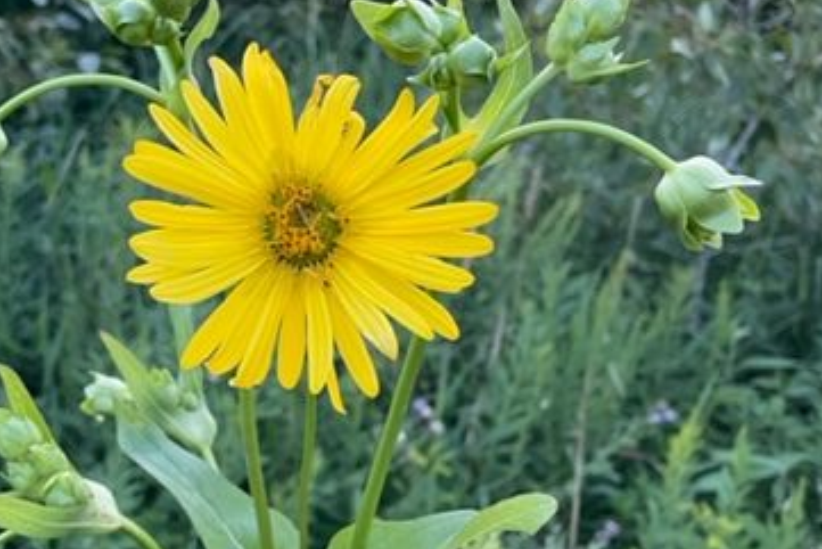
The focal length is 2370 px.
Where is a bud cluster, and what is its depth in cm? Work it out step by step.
Pixel: (429, 37)
Edges: (354, 1), (492, 69)
Apparent size = sqrt((492 - 354)^2 + (69 - 1)^2) = 154 px
Physical size: about 3.1 cm
Distance = focal length * physical size / apparent size = 2370 * 3.1 / 154 = 47.7 cm
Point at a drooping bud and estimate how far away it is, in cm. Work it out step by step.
Pixel: (704, 201)
Edges: (654, 190), (759, 217)
Apparent size = sqrt((759 - 654)^2 + (217 - 190)^2) = 108 px
Physical size: about 2.2 cm
Distance = focal length * physical size / apparent size = 2370 * 2.2 / 108 = 48.3 cm
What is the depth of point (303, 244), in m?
0.466
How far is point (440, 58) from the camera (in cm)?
47.5
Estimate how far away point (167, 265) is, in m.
0.465
